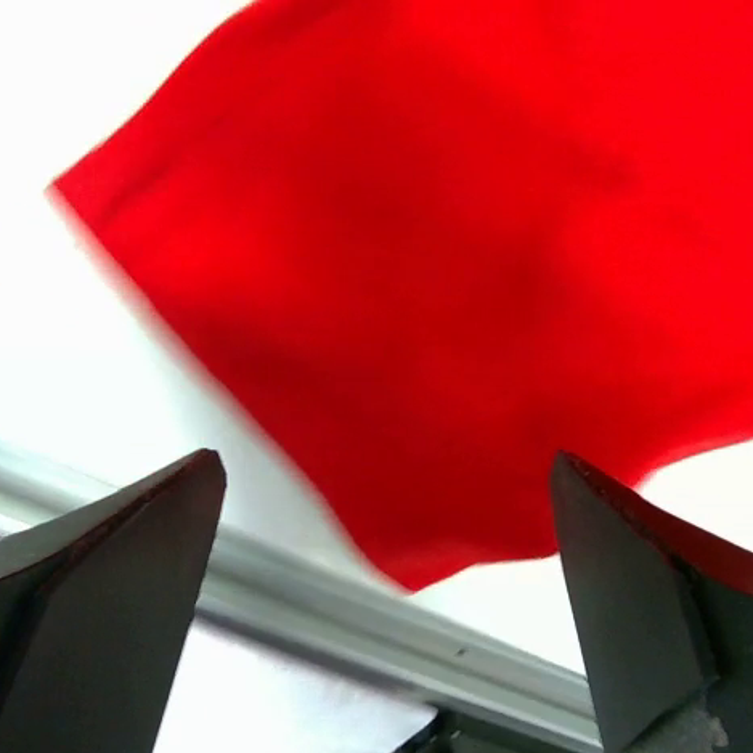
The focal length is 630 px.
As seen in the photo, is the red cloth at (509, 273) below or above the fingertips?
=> above
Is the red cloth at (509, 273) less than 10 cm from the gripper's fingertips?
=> yep
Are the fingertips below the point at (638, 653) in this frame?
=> nope
